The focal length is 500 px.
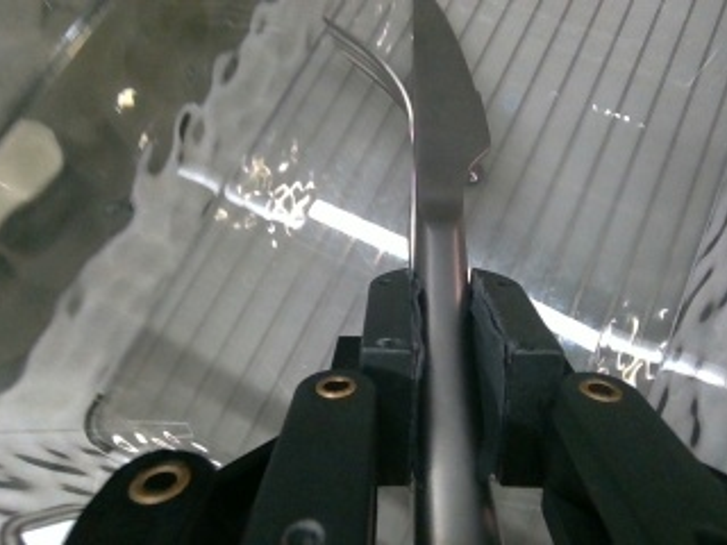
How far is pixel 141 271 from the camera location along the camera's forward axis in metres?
0.167

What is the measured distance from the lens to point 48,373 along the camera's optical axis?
0.161 meters

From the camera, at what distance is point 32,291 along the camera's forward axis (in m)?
0.154

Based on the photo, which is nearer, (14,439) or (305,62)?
(14,439)

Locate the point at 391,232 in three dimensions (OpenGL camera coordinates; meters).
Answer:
(0.010, 0.013, -0.162)

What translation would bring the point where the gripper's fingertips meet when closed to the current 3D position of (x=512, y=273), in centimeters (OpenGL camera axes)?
(3.2, 0.6, -4.2)

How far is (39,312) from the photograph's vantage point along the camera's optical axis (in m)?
0.160

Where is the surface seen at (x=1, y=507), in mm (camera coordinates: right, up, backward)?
(-108, -70, -153)

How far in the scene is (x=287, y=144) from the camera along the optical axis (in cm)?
17.5

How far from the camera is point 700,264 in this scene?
0.469 feet

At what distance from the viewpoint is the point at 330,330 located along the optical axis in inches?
6.13

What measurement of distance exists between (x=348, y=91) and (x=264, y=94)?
0.098 feet

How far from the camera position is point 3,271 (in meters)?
0.142

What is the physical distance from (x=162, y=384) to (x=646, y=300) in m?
0.152

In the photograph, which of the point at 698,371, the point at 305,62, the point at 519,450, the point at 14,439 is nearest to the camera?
the point at 519,450

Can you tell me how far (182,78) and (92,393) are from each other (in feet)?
0.326

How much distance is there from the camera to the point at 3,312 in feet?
0.486

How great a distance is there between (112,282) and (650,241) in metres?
0.175

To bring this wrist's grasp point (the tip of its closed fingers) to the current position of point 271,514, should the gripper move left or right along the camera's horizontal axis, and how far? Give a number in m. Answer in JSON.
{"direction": "left", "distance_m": 0.024}

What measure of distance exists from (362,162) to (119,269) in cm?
8.9

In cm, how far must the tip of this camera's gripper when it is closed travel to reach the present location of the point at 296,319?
5.9

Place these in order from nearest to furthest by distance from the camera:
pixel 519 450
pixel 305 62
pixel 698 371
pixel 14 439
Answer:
pixel 519 450 → pixel 698 371 → pixel 14 439 → pixel 305 62

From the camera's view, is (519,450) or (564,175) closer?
(519,450)

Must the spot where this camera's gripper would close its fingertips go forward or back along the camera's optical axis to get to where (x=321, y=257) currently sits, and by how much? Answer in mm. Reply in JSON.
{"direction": "forward", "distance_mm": 51}

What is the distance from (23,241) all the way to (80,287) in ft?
0.094

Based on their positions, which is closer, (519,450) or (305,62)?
(519,450)

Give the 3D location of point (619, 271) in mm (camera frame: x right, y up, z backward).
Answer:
(80, 0, -150)
